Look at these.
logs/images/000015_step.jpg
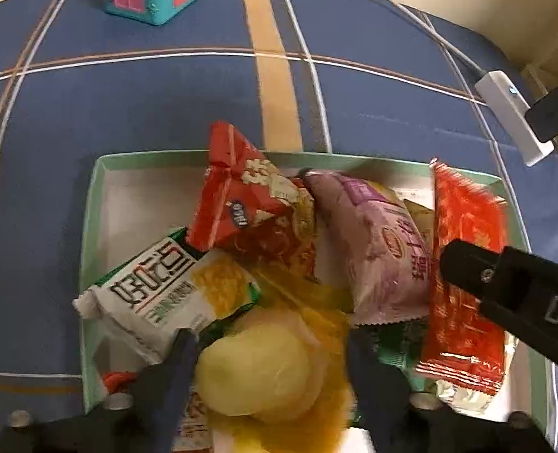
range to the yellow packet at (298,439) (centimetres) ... 12.5
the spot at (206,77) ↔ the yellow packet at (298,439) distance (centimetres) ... 23.5
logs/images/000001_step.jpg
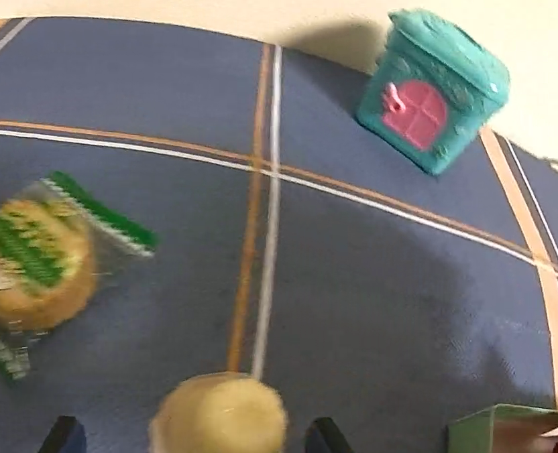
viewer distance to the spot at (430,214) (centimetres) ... 23.4
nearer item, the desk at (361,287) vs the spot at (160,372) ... spot at (160,372)
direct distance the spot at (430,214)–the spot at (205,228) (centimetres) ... 13.5
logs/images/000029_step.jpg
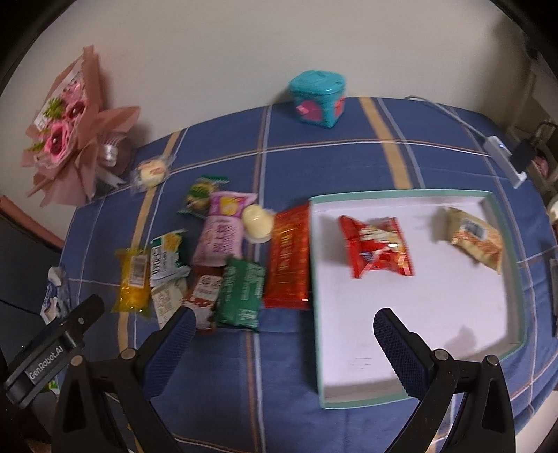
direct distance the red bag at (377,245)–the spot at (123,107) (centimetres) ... 48.8
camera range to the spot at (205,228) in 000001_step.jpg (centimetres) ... 17.4
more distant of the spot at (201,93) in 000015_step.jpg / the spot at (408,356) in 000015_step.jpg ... spot at (201,93) in 000015_step.jpg
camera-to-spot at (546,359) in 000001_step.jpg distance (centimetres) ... 20.3
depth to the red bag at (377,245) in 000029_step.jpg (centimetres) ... 18.9
